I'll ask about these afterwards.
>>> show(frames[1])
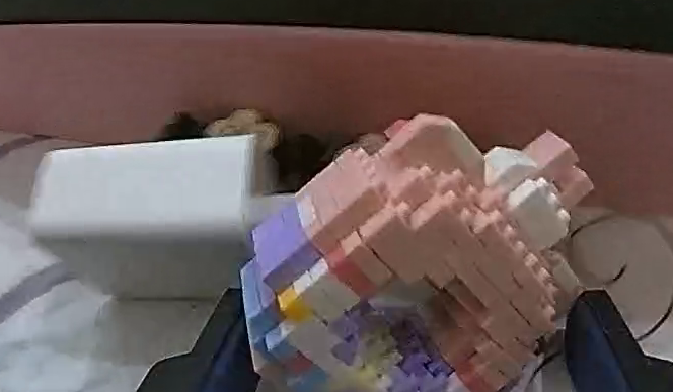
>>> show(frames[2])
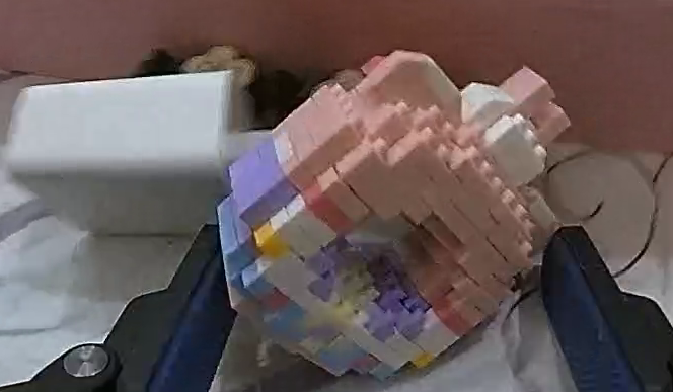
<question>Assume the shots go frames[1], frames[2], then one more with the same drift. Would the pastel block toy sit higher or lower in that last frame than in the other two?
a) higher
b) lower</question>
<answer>a</answer>
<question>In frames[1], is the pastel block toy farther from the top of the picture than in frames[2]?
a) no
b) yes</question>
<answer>b</answer>
